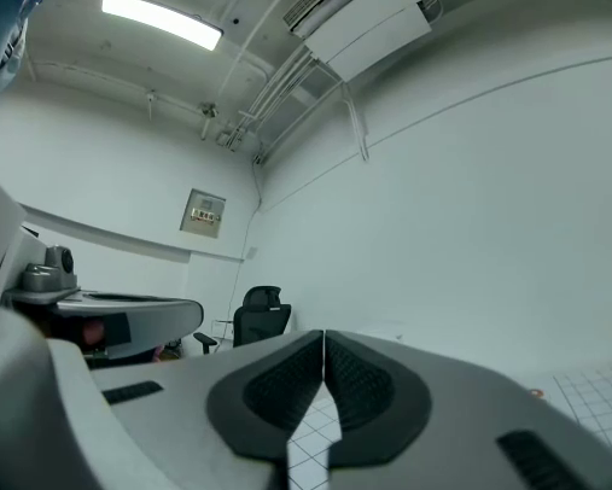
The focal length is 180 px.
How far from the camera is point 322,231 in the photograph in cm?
132.0

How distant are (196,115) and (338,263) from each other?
7.939 ft

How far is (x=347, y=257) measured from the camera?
109.4 cm

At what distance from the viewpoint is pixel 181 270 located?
1.825 m

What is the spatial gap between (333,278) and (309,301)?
0.282m

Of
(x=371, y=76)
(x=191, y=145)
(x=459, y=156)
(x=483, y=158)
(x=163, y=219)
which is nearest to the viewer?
(x=483, y=158)

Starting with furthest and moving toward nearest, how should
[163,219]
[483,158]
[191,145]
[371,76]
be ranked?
[191,145], [163,219], [371,76], [483,158]

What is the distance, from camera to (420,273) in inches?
28.82

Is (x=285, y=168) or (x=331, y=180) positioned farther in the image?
(x=285, y=168)

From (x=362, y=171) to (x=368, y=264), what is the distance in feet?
2.046

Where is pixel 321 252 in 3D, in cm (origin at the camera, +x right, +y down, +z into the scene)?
(11.1, 5.6, 128.2)

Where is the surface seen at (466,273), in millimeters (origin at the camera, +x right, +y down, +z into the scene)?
(647, 120, 573)

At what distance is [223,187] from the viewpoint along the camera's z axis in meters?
2.174

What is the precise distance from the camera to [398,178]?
90.2 cm

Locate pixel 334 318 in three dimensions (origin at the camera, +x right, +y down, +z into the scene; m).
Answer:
(0.174, 0.456, 1.076)

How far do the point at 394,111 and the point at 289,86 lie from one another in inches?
44.19

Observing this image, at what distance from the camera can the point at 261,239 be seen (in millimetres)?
2120

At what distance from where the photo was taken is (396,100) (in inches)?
38.72

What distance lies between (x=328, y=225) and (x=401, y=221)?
537 mm

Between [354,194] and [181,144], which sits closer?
[354,194]

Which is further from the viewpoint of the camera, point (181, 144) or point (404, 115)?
point (181, 144)

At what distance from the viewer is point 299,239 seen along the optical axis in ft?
4.995

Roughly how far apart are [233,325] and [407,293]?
3.138 ft
